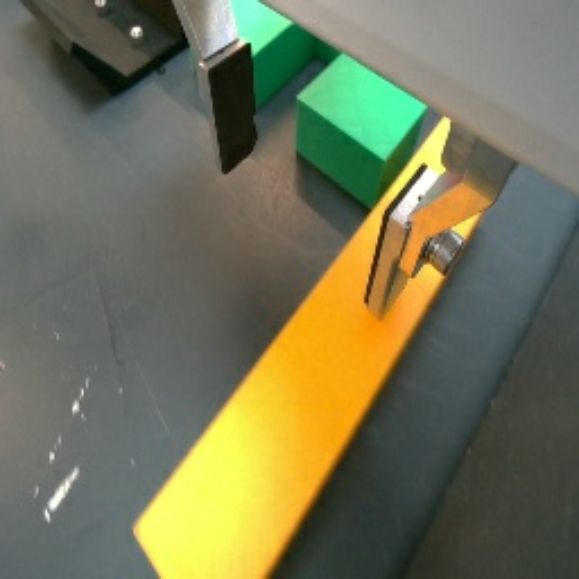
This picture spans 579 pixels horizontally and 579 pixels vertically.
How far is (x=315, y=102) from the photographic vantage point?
20.1cm

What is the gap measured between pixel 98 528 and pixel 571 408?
0.19m

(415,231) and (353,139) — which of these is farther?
(353,139)

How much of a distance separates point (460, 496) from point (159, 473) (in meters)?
0.12

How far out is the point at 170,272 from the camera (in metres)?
0.19

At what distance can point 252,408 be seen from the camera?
124 mm

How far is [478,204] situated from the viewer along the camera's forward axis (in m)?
0.09

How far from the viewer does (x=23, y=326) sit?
0.587 ft

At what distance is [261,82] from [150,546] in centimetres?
21.1

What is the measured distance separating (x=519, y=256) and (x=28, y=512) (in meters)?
0.26

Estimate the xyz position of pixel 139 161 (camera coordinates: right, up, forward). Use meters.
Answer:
(-0.092, 0.062, 0.226)

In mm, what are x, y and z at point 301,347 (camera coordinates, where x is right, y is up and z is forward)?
(7, -16, 133)

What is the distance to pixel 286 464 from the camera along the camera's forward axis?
11.6cm

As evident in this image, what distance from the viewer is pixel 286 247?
0.648 feet

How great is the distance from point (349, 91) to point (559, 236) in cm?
13.5

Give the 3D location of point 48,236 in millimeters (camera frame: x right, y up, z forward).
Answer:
(-136, 23, 202)

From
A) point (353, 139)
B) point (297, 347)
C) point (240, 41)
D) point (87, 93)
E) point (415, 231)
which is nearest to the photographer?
point (415, 231)

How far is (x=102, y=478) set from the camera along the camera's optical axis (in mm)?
149

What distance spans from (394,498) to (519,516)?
0.144ft

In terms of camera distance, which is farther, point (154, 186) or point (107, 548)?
point (154, 186)

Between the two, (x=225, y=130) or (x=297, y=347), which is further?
(x=225, y=130)

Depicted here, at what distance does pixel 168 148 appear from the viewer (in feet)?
0.76

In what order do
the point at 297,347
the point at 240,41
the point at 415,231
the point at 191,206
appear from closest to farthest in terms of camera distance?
the point at 415,231 → the point at 297,347 → the point at 240,41 → the point at 191,206
